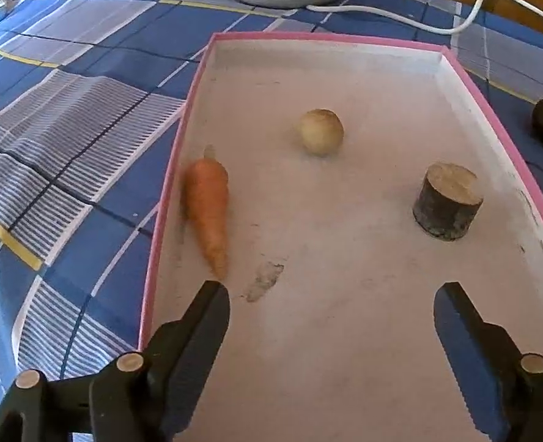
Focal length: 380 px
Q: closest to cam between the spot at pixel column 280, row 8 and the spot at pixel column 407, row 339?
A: The spot at pixel column 407, row 339
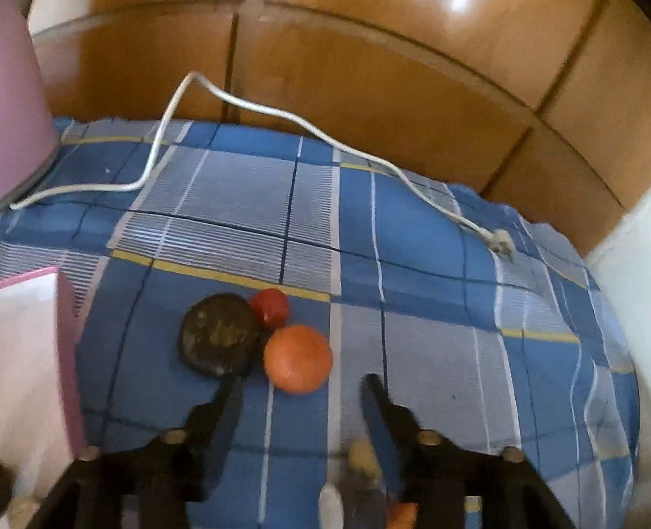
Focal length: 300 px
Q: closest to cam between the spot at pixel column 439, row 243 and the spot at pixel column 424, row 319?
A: The spot at pixel column 424, row 319
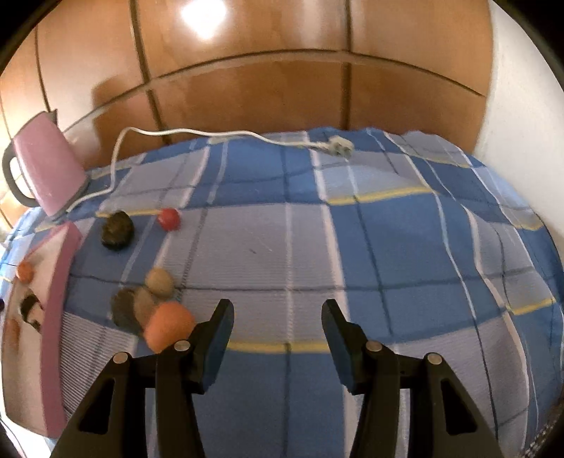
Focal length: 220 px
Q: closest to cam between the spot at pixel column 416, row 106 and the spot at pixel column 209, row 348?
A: The spot at pixel column 209, row 348
